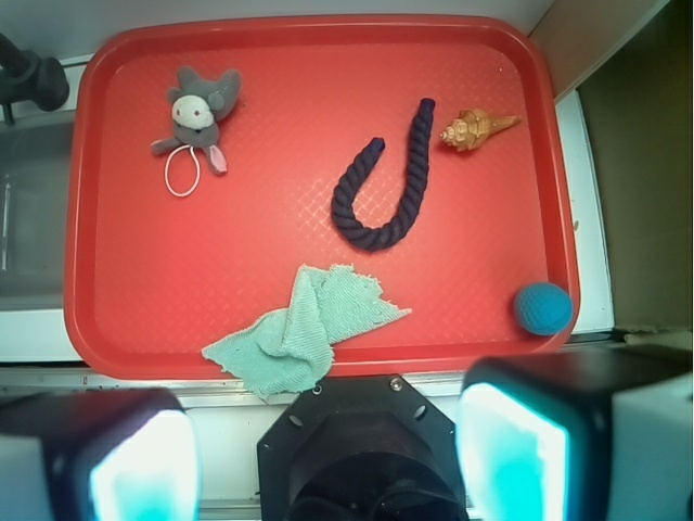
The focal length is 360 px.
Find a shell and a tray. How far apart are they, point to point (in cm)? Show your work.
Shell: at (471, 129), depth ≈ 28.4 cm
Tray: at (169, 274), depth ≈ 27.5 cm
Offset in the image plane ≈ 26.5 cm
Depth offset = 28.4 - 27.5 = 0.9 cm
Straight-line distance = √(offset in the image plane² + depth offset²) = √(26.5² + 0.9²) = 26.5 cm
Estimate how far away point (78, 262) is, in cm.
26.3
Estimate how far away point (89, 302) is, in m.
0.27
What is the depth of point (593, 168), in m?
0.30
